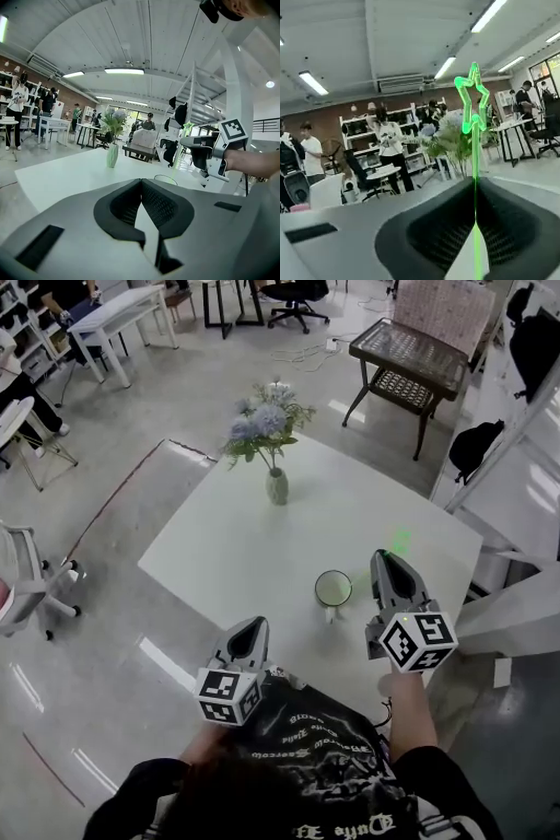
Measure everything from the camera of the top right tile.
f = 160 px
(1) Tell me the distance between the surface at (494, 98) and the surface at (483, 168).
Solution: About 2.67 meters.
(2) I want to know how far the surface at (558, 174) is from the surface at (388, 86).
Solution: My estimate is 5.00 meters.
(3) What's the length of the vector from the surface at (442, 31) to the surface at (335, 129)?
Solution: The distance is about 4.23 meters.
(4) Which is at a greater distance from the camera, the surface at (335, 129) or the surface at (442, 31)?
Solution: The surface at (335, 129) is further.
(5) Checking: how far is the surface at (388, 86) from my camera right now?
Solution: I'd say 5.07 meters.
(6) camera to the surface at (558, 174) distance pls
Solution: I'd say 1.76 meters.
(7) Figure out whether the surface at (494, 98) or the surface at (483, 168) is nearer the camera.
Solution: That's the surface at (483, 168).
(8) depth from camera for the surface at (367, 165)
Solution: 4.95 meters from the camera.
